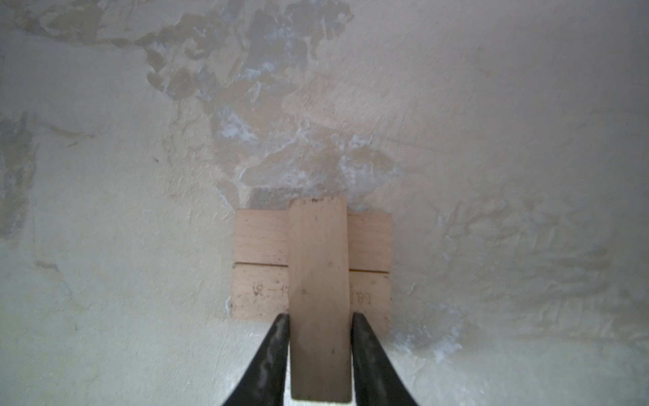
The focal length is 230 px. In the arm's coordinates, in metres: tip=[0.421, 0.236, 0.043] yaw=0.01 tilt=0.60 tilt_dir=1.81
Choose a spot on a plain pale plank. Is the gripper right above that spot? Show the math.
Plain pale plank: pixel (318, 260)
Going straight down, the gripper lands at: (318, 330)
Error right in the image ≈ 0.001 m
Error up in the image ≈ 0.028 m
Image right, in the arm's axes = (cos(yaw), sin(yaw)) = (cos(0.01), sin(0.01)) = (1.000, 0.010)
Image up, in the arm's axes = (-sin(yaw), cos(yaw)) = (-0.010, 1.000)
Move = error right × image right + error up × image up = 0.001 × (1.000, 0.010) + 0.028 × (-0.010, 1.000) = (0.001, 0.028) m
New position = tip + move = (0.421, 0.236) + (0.001, 0.028) = (0.422, 0.264) m
Distance to move = √(0.001² + 0.028²) = 0.028 m
Lined up (within 0.02 m)? 0.028 ≥ 0.02, so no
